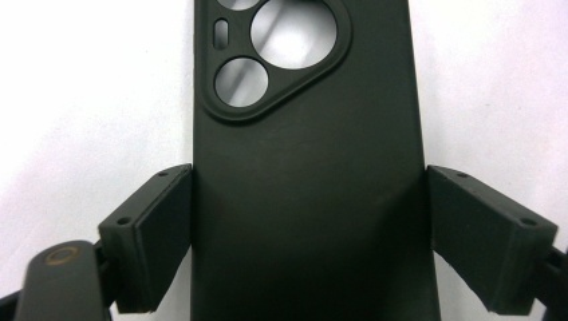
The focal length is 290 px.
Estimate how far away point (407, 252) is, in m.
0.082
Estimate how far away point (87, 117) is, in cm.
10.8
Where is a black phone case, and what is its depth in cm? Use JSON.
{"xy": [310, 218], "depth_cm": 8.4}
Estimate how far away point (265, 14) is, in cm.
11.1
